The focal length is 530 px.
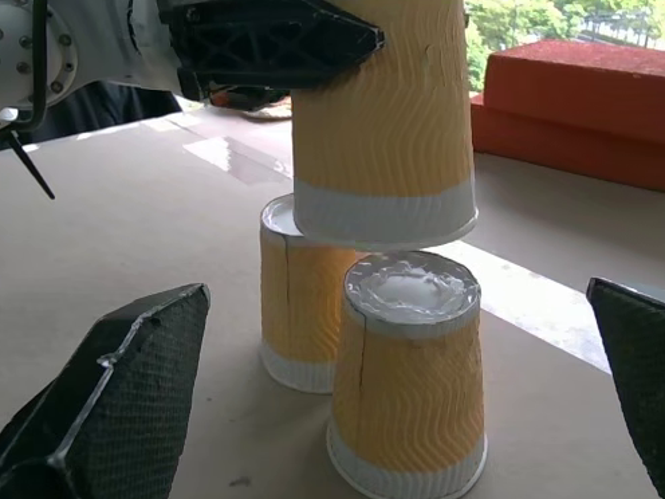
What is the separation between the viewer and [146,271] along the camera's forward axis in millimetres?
372

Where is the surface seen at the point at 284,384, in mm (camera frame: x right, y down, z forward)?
(-23, 66, 264)

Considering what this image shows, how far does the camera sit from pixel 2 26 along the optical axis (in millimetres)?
236

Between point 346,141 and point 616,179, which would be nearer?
point 346,141

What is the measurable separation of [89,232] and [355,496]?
1.070 feet

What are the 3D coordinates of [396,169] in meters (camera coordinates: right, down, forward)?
(0.021, -0.027, 0.176)

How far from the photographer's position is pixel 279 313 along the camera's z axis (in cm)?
26.0

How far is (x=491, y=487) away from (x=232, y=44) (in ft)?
0.616

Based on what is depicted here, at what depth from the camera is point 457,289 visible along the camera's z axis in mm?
197

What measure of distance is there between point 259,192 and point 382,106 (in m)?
0.323

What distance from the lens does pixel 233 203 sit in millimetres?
464

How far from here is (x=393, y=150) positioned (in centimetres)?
17.4

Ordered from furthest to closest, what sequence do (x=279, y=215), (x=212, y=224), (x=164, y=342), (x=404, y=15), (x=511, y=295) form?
(x=212, y=224), (x=511, y=295), (x=279, y=215), (x=404, y=15), (x=164, y=342)

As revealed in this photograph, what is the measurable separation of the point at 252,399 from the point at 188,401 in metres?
0.175

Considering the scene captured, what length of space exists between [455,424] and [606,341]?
4.60 inches

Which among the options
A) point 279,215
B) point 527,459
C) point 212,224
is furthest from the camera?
point 212,224

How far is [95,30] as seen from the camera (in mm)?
246

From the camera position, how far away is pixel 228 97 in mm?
213

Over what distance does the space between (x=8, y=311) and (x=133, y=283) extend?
0.077 m

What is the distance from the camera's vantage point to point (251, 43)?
16.8cm

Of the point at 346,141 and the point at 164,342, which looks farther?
the point at 346,141

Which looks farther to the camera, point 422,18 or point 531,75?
point 531,75

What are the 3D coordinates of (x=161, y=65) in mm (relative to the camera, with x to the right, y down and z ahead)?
(-73, -79, 228)
